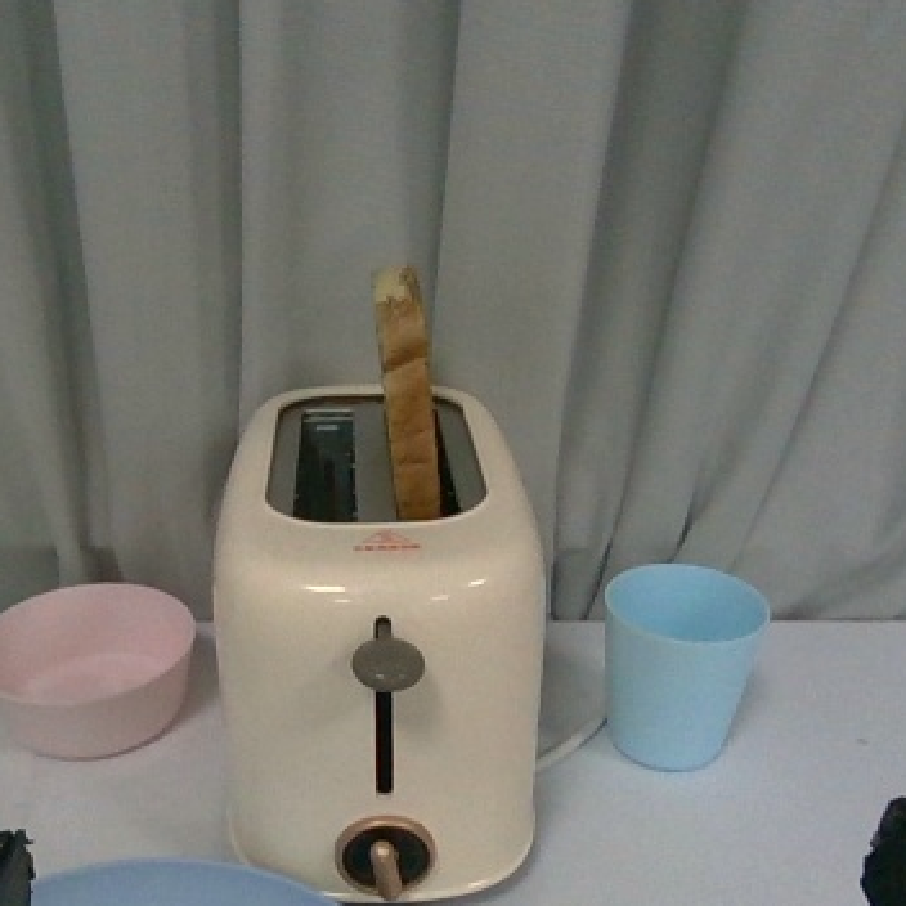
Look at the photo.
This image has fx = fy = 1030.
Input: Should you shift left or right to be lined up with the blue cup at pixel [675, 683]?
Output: Right.
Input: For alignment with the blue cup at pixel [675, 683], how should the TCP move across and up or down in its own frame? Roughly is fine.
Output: Right: 15 cm, down: 20 cm.
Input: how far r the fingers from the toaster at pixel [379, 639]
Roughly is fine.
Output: 26 cm.
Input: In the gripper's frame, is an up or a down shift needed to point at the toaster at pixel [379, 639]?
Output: Down.
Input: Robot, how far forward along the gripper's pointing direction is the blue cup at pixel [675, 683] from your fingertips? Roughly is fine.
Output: 32 cm.
